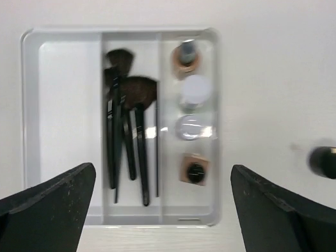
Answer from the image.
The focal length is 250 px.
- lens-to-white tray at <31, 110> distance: 36.7 centimetres
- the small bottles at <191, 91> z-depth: 25.1 centimetres
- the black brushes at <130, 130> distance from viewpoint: 35.9 centimetres
